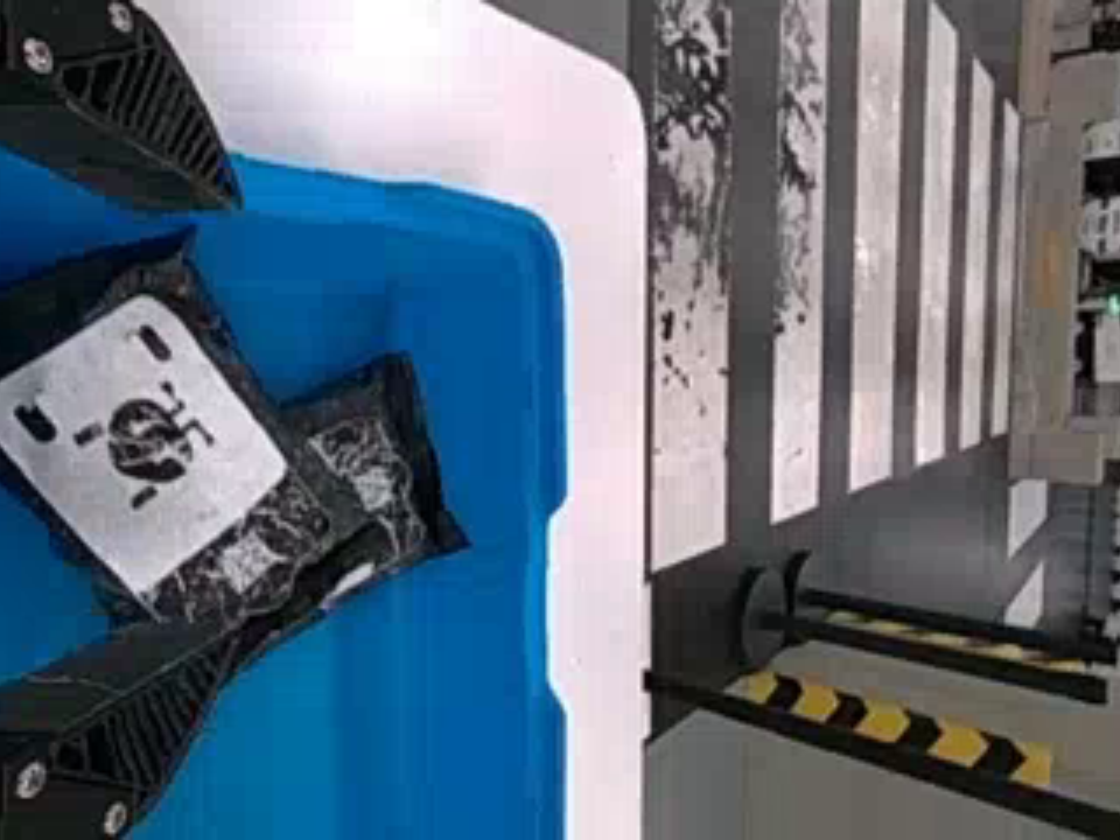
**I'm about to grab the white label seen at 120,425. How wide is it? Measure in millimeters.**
53mm

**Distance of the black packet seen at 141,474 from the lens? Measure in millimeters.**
202mm

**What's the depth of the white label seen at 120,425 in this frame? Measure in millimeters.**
199mm

